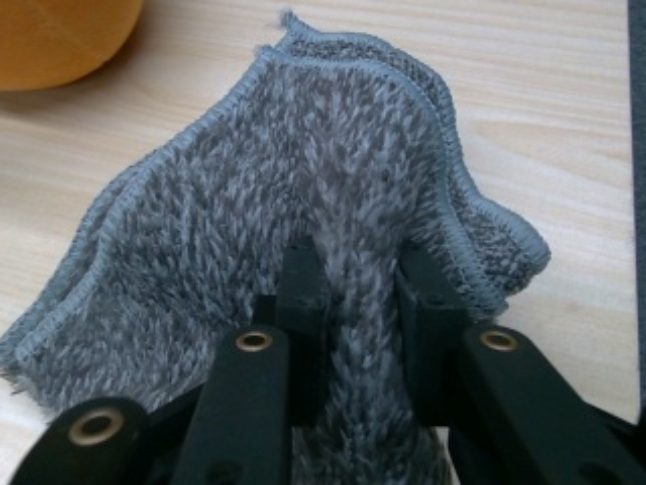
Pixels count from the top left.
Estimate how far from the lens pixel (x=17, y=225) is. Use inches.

About 6.4 inches

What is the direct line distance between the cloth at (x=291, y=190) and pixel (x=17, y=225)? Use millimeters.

About 128 millimeters

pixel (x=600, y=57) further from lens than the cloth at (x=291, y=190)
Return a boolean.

True

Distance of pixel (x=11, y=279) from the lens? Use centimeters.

About 15.3 centimeters

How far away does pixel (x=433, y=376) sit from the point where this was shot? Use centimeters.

About 7.5 centimeters

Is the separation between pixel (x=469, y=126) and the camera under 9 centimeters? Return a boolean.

False

